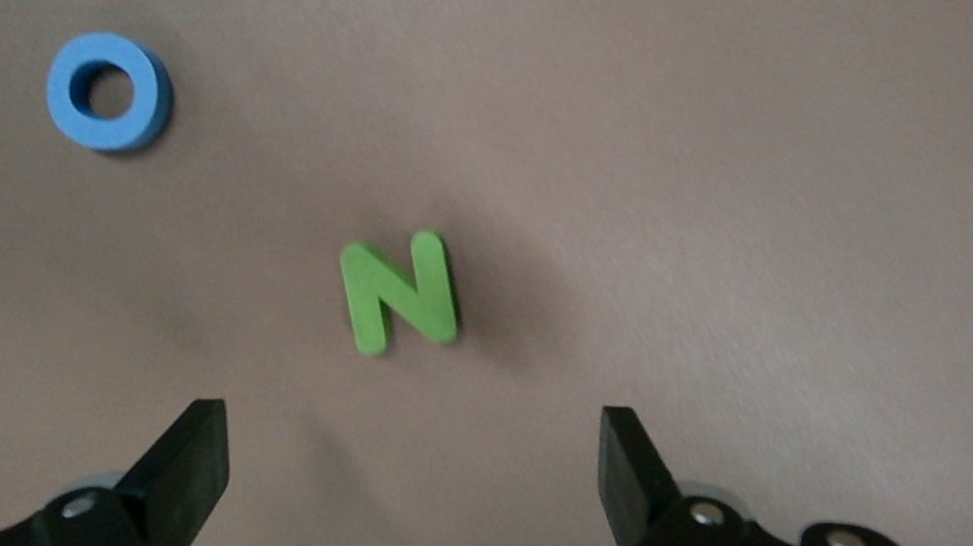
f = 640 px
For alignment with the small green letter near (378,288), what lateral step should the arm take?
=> left by 1.1 cm
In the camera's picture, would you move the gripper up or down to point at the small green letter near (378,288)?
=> up
